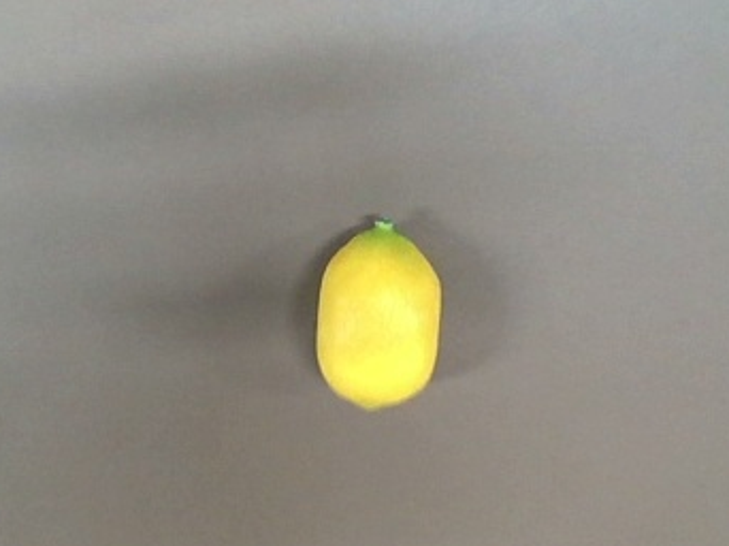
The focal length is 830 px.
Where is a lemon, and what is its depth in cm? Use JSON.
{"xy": [380, 286], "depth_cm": 37.7}
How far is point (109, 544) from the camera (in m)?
0.51
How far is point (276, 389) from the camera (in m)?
0.46
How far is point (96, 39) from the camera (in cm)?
40.6
